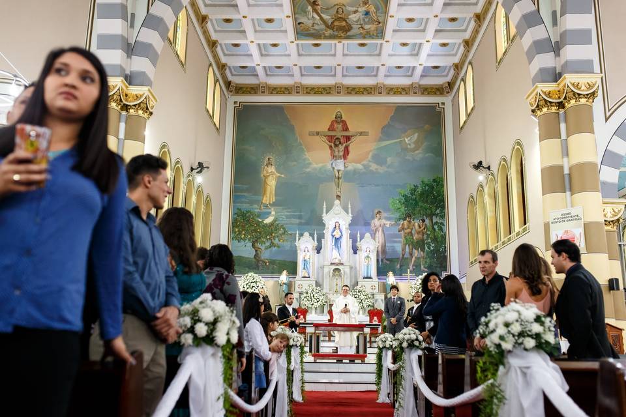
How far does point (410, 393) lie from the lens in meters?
5.70

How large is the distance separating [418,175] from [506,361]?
15.7 m

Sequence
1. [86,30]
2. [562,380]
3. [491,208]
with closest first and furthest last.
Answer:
[562,380] < [86,30] < [491,208]

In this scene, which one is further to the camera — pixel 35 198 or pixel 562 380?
pixel 562 380

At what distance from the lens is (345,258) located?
17.4 m

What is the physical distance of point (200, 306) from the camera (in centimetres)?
303

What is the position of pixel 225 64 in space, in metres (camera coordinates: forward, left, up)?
(17.94, 2.82, 4.68)

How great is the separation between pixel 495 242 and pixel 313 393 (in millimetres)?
7021

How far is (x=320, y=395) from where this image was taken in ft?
31.2

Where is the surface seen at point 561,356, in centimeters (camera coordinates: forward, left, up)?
(489, -219, -131)

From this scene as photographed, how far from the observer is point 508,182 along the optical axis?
13148 mm

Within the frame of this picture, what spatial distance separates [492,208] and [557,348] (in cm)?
1186

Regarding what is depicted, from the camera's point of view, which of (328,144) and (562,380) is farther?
(328,144)

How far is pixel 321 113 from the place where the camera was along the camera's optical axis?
19.3 m

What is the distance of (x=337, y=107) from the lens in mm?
19359

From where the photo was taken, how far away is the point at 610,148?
942 centimetres

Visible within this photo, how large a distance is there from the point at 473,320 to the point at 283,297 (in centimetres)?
1218

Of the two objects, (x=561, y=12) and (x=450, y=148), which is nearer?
(x=561, y=12)

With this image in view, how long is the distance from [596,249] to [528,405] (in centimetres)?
618

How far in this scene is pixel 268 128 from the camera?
19125 millimetres

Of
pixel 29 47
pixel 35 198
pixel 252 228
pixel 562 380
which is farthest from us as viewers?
pixel 252 228

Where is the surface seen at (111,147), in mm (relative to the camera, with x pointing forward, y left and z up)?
(9031, 3282, 995)

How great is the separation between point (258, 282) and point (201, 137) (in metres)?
4.46
